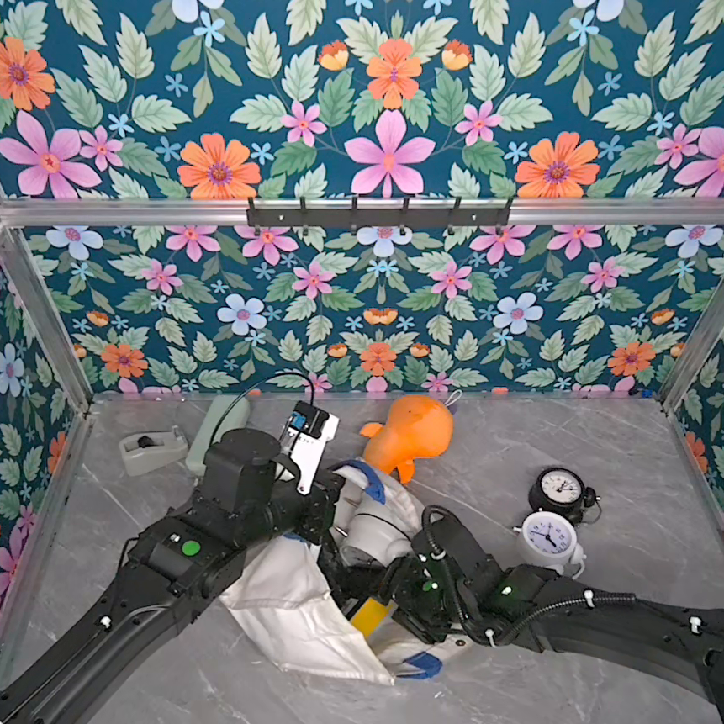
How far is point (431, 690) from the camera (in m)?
0.874
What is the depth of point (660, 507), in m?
1.065
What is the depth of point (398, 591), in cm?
76.6
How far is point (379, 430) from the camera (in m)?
1.118
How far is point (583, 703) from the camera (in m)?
0.862
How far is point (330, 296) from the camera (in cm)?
109.4
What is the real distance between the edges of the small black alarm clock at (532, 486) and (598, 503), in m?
0.120
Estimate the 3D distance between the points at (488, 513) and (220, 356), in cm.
58.6
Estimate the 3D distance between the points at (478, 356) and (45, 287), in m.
0.799
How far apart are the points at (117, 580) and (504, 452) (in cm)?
80.4
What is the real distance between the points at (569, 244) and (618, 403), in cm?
37.0
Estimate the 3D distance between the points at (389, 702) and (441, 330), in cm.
65.8
